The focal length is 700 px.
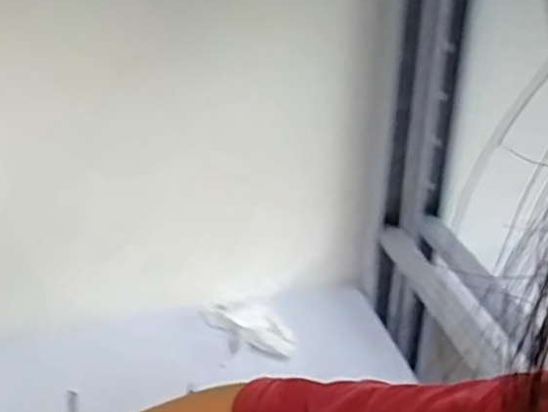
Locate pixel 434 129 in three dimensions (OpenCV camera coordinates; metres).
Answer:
(0.194, -0.092, 0.837)

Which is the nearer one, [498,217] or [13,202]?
[13,202]

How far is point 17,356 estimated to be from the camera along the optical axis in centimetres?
74.5

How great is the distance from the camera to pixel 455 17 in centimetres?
77.9

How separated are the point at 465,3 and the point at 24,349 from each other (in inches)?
23.96

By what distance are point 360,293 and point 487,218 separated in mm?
279

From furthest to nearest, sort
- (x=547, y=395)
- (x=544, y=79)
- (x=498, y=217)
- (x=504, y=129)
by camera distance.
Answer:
(x=498, y=217) > (x=504, y=129) > (x=544, y=79) > (x=547, y=395)

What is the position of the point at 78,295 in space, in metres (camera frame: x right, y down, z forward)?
(-0.212, 0.097, 0.773)

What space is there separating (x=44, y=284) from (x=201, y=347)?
184 mm

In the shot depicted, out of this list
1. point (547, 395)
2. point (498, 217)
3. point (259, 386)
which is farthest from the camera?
point (498, 217)

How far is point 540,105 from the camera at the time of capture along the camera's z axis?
885 mm

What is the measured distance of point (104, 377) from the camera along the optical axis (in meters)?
0.773

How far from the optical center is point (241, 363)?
2.640ft

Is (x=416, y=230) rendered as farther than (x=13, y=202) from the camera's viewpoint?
Yes

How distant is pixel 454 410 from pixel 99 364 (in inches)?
20.81

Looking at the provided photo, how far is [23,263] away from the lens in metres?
0.754

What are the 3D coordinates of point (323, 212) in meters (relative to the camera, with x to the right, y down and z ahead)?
(0.059, 0.008, 0.846)

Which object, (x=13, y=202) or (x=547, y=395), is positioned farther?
(x=13, y=202)

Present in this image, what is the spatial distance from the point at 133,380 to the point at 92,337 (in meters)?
0.065

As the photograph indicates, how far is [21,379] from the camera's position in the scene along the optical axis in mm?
743

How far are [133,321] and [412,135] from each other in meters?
0.387

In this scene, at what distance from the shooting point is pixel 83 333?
77.5 cm

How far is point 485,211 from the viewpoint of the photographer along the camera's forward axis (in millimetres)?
1051
